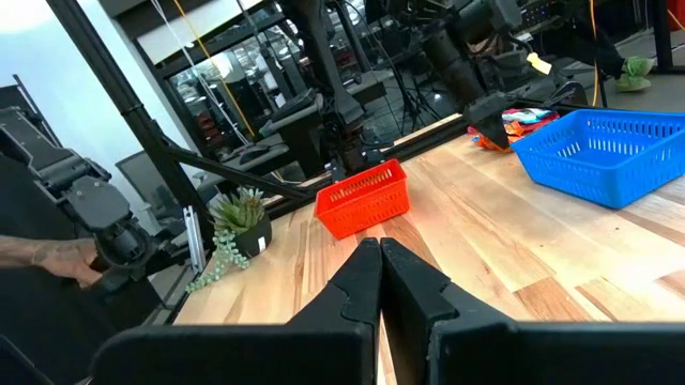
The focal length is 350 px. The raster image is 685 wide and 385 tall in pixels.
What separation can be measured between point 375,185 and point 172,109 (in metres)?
3.541

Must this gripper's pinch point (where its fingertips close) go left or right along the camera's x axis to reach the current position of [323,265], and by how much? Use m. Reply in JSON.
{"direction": "left", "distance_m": 0.049}

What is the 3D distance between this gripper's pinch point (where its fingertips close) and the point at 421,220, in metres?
0.401

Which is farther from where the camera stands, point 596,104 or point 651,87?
point 651,87

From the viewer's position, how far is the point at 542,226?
37.7cm

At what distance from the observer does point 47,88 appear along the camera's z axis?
8.442 ft

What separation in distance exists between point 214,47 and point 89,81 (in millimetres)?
1127

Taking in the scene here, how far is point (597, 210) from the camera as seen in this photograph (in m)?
0.362

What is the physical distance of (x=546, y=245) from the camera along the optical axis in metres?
0.350

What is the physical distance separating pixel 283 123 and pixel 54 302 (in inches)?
79.20

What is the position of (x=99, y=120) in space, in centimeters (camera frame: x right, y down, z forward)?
(-204.3, -59.0, 280.0)

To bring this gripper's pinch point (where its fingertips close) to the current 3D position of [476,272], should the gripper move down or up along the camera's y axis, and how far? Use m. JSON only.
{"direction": "down", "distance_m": 0.063}

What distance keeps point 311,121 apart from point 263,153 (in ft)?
0.699

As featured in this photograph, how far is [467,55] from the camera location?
0.502 meters

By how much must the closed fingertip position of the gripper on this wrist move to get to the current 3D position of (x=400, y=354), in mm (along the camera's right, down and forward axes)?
(1, 18, -30)

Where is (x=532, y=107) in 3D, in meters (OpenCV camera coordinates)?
(0.365, -0.171, 0.692)

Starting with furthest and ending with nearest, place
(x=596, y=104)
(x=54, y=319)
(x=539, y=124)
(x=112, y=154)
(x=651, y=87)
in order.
(x=112, y=154) → (x=651, y=87) → (x=596, y=104) → (x=54, y=319) → (x=539, y=124)

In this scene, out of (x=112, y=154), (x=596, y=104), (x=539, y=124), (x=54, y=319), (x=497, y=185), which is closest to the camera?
(x=497, y=185)

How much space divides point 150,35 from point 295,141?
3100 mm

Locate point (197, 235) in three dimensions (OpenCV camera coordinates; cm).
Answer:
(-32.1, 9.1, 72.9)

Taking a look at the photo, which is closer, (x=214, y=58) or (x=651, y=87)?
(x=651, y=87)

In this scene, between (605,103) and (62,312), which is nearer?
(62,312)

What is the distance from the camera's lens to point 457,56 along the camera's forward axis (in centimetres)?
49.9

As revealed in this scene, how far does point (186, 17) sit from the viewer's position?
3261mm

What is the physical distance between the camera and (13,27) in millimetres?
2443

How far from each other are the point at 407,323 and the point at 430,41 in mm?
501

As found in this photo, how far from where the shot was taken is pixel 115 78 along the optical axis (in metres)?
0.640
